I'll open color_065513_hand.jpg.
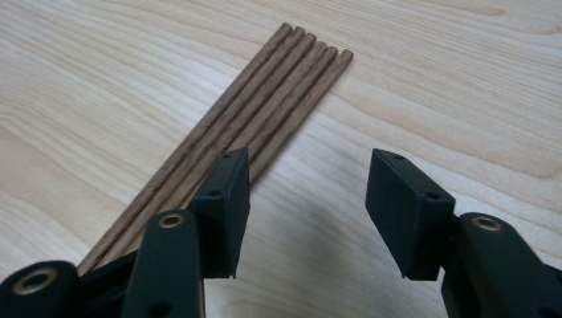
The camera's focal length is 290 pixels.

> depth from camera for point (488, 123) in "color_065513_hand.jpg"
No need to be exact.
roughly 145 millimetres
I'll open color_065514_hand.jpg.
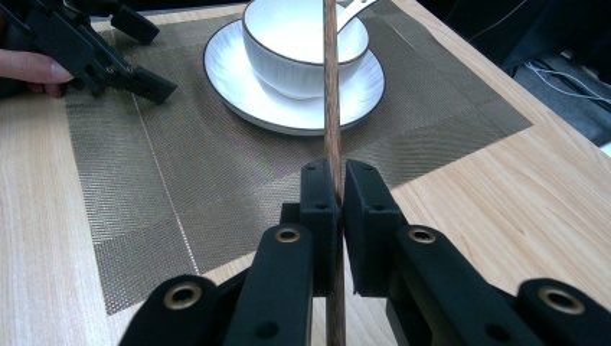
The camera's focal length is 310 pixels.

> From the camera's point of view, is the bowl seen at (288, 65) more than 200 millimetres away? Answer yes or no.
yes
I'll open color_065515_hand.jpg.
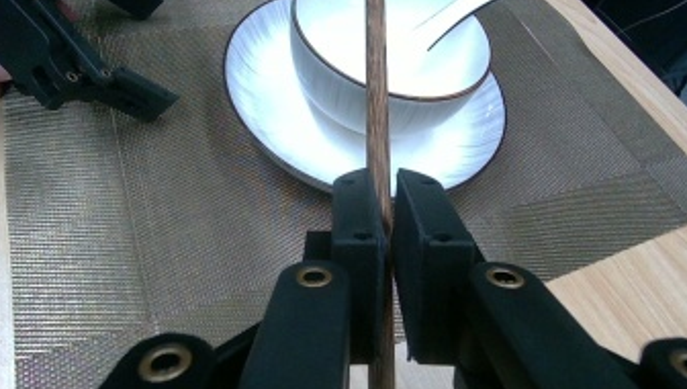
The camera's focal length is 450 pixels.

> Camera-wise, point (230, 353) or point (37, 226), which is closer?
point (230, 353)
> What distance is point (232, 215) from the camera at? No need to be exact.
roughly 245 millimetres
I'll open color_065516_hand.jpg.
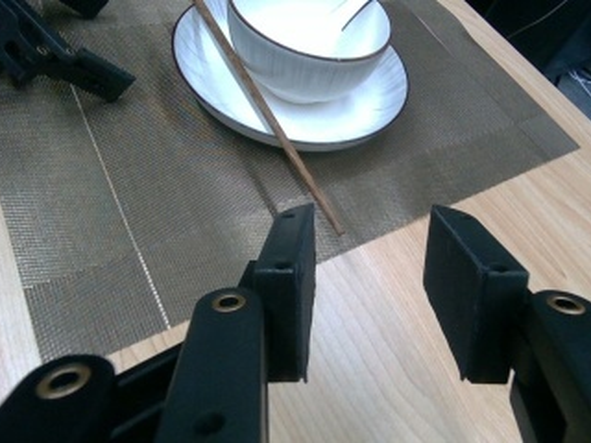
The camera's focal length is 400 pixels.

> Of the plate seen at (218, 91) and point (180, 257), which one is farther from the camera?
the plate seen at (218, 91)
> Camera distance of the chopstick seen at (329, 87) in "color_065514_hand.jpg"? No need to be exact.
roughly 134 millimetres
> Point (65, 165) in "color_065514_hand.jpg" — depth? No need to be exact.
roughly 245 millimetres
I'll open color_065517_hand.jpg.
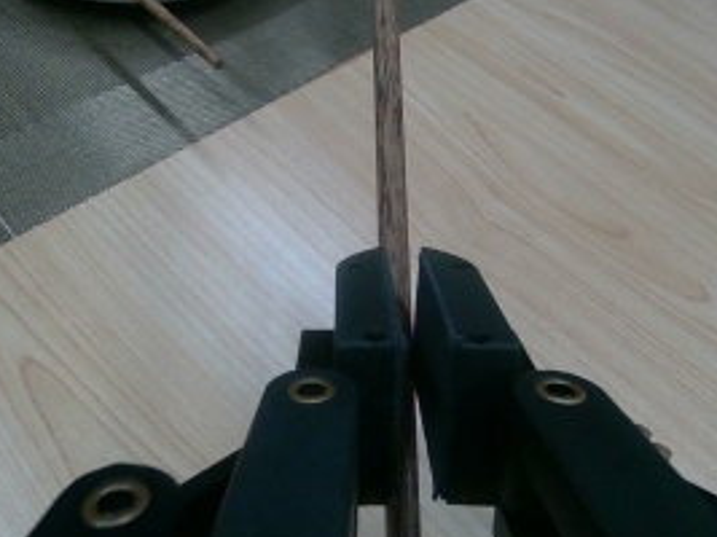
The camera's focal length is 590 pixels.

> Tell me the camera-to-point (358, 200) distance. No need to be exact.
roughly 256 millimetres
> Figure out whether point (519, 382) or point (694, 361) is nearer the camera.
point (519, 382)
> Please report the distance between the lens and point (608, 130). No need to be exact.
roughly 309 millimetres
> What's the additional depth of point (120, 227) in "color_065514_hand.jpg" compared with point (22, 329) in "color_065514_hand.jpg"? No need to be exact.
roughly 43 millimetres
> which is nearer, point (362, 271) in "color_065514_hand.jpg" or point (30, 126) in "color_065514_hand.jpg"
point (362, 271) in "color_065514_hand.jpg"
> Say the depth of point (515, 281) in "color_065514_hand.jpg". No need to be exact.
roughly 248 millimetres
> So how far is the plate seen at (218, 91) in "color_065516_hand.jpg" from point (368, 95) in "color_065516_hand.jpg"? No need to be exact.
roughly 119 millimetres
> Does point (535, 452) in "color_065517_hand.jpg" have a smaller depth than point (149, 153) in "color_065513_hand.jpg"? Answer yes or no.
yes
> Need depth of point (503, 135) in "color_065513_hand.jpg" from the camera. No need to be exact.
roughly 142 millimetres
